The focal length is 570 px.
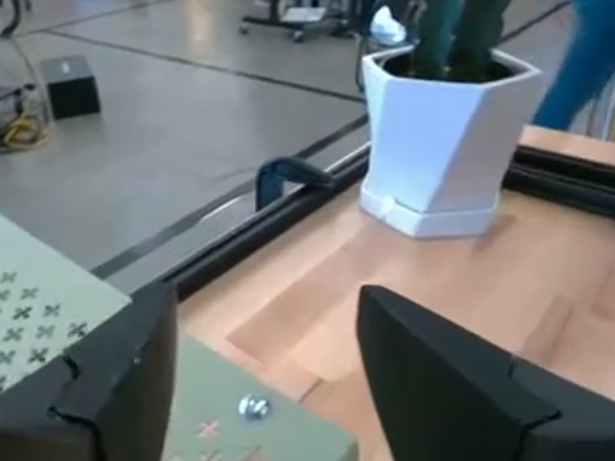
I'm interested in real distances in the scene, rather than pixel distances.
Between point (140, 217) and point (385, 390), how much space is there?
2135 mm

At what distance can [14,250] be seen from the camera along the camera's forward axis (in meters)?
0.228

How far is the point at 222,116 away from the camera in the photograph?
116.98 inches

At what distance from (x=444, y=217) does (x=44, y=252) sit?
364mm

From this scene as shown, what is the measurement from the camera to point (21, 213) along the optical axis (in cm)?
210.9

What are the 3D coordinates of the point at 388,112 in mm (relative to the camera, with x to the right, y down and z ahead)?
(66, -99, 485)

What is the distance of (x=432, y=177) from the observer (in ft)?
1.615

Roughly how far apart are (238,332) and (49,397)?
13.99 inches

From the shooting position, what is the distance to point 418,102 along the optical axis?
0.465m

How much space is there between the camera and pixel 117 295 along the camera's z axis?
20.5 cm

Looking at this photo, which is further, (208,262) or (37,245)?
(208,262)

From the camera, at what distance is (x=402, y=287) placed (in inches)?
18.19

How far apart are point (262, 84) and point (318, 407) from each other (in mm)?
3205

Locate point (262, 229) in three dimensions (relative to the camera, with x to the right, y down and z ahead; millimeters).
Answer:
(-41, -1, 505)

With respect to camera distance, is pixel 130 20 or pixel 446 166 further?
pixel 130 20

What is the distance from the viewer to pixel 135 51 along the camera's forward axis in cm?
395.5

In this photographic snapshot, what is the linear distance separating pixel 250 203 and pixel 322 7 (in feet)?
8.661

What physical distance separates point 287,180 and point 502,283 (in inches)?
8.55

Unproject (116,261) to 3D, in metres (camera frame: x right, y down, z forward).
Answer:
(-0.658, 0.106, 1.881)

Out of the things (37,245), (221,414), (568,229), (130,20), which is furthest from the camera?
(130,20)

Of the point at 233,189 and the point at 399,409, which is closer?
the point at 399,409

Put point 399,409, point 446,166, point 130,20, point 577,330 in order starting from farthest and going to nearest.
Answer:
point 130,20 → point 446,166 → point 577,330 → point 399,409

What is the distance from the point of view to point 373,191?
0.541 metres
